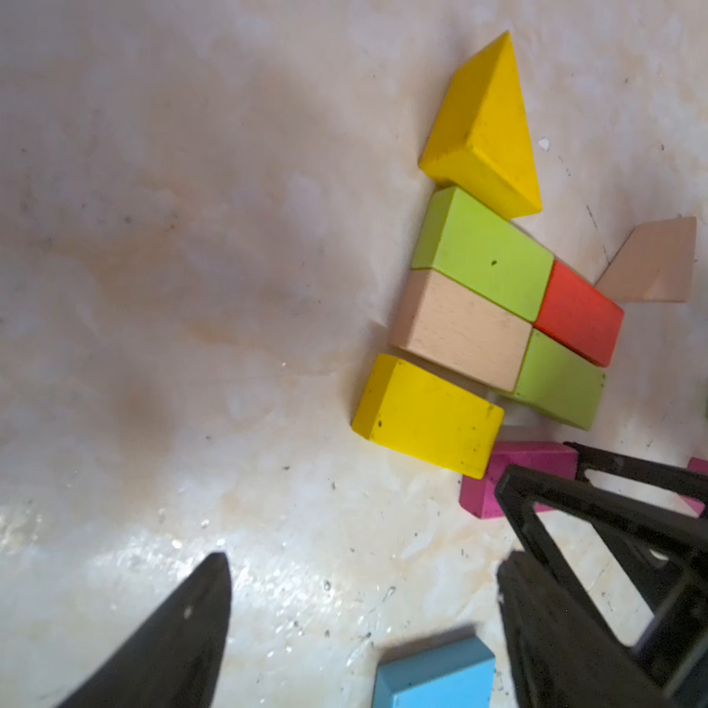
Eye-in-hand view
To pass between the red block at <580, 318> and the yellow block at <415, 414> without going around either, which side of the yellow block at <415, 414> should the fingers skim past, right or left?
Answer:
right
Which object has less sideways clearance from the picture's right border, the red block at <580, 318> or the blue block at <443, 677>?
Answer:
the red block
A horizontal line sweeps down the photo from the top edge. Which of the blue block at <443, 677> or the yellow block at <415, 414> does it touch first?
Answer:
the yellow block
